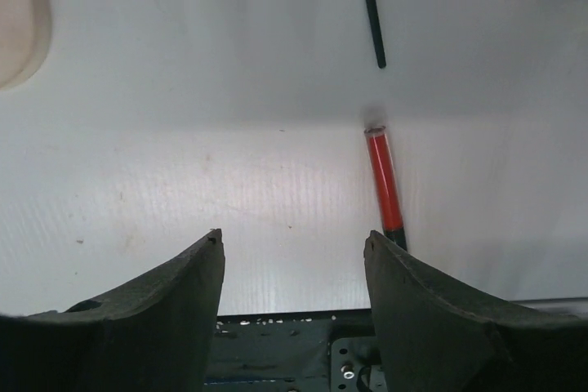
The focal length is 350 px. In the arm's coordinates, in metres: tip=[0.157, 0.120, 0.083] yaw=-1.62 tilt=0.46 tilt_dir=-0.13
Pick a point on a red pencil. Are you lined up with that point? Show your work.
Red pencil: at (385, 184)
Where the gripper would land: (291, 171)
Offset right in the picture ≈ 0.057 m
Offset up in the picture ≈ -0.006 m
Picture right, in the arm's axes = (cos(yaw), sin(yaw)) = (cos(-1.62), sin(-1.62)) = (-0.049, -0.999)
Picture up, in the arm's axes = (-sin(yaw), cos(yaw)) = (0.999, -0.049)
Move = offset right × picture right + offset up × picture up = 0.057 × (-0.049, -0.999) + (-0.006) × (0.999, -0.049) = (-0.009, -0.057) m
Goal = tip + move = (0.157, 0.120) + (-0.009, -0.057) = (0.148, 0.063) m
Distance to move = √((-0.009)² + (-0.057)²) = 0.058 m
Lined up (within 0.02 m)? 0.058 ≥ 0.02, so no
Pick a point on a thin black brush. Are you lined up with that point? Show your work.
Thin black brush: at (375, 32)
Where the gripper would land: (291, 171)
Offset right in the picture ≈ 0.045 m
Offset up in the picture ≈ 0.079 m
Picture right, in the arm's axes = (cos(yaw), sin(yaw)) = (cos(-1.62), sin(-1.62)) = (-0.049, -0.999)
Picture up, in the arm's axes = (-sin(yaw), cos(yaw)) = (0.999, -0.049)
Move = offset right × picture right + offset up × picture up = 0.045 × (-0.049, -0.999) + 0.079 × (0.999, -0.049) = (0.077, -0.049) m
Goal = tip + move = (0.157, 0.120) + (0.077, -0.049) = (0.234, 0.071) m
Distance to move = √(0.077² + (-0.049)²) = 0.091 m
Lined up (within 0.02 m)? 0.091 ≥ 0.02, so no
